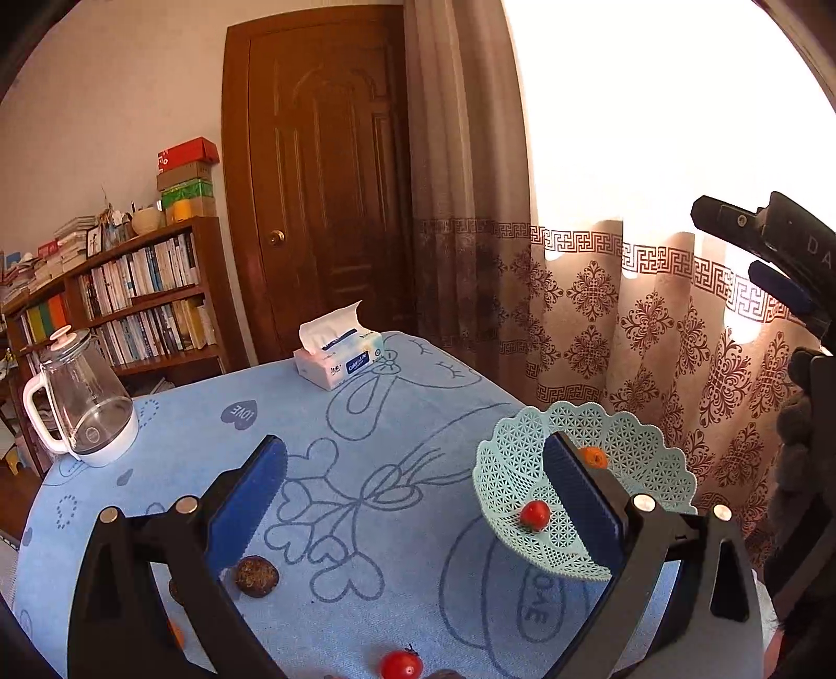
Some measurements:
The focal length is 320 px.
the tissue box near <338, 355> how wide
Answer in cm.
13.5 cm wide.
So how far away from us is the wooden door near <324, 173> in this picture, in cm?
117.4 cm from the camera.
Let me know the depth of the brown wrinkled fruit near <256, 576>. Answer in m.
About 0.185 m from the camera.
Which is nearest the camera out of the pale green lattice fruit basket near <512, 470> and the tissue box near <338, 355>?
the pale green lattice fruit basket
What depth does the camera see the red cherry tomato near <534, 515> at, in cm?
Looks like 22.9 cm.
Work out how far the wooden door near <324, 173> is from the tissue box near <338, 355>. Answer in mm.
Around 1046 mm.
